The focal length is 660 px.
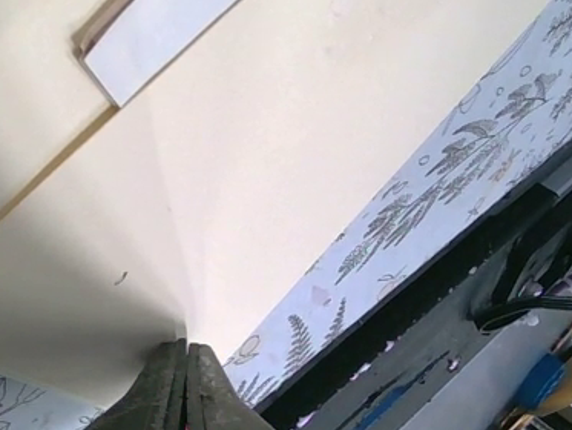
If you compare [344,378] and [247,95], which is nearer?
[247,95]

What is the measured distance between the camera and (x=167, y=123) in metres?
0.105

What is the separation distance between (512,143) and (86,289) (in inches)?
7.10

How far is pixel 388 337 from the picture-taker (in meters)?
0.274

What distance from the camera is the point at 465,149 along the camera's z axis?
215mm

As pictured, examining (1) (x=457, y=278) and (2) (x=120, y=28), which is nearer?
(2) (x=120, y=28)

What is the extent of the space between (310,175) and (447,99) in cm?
5.2

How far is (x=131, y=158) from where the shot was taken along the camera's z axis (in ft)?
0.336

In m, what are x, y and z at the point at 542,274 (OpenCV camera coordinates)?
(0.132, 0.032, 0.363)

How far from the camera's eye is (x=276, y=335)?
0.188m

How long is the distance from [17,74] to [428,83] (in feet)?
0.365

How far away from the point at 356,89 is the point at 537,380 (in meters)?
0.660

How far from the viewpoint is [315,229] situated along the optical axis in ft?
0.544

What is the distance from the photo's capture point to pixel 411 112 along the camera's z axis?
17.0cm

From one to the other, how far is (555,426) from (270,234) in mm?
4714

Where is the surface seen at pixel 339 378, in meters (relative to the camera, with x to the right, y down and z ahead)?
(0.020, 0.064, 0.259)

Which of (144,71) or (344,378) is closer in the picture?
(144,71)

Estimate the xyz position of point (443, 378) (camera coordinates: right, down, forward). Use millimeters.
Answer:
(87, 92, 376)

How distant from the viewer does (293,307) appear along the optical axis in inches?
7.33

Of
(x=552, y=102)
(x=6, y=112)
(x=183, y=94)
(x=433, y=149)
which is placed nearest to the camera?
(x=6, y=112)

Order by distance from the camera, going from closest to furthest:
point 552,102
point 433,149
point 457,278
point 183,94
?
point 183,94, point 433,149, point 552,102, point 457,278

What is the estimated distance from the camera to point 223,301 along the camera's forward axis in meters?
0.150

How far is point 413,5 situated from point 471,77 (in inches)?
1.87
